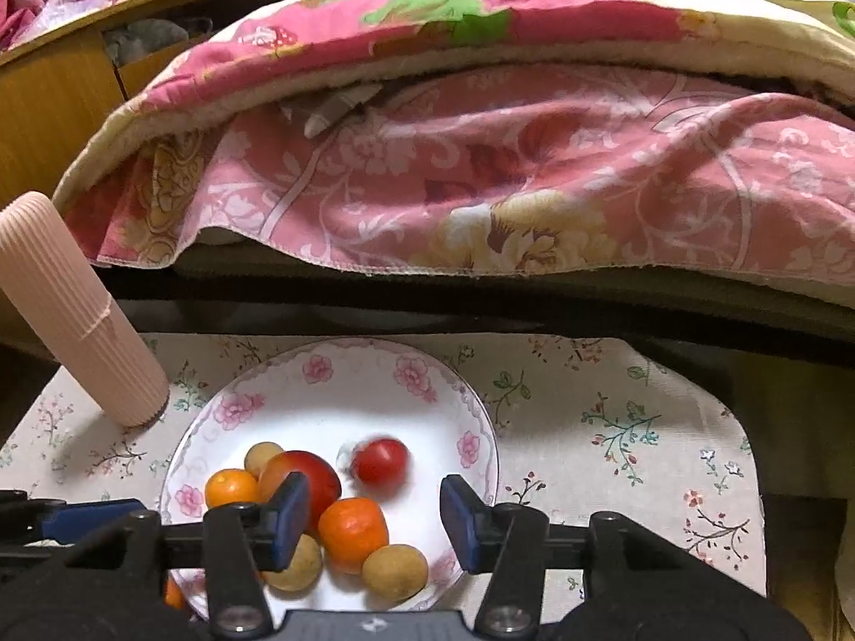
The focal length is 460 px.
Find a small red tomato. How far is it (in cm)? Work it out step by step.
Location: (380, 462)
Edge pixels: (351, 463), (408, 463)
Size in pixels = 408 - 351 = 57 px
True size: about 2.8 cm
Depth = focal length * true size / size in pixels = 460 * 2.8 / 57 = 22.6 cm
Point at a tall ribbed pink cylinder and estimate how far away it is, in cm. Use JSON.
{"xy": [28, 248], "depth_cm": 19.9}
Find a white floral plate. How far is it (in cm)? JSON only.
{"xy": [323, 396], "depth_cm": 28.2}
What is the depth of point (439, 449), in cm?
23.9
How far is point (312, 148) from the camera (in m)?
0.22
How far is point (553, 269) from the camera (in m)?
0.19
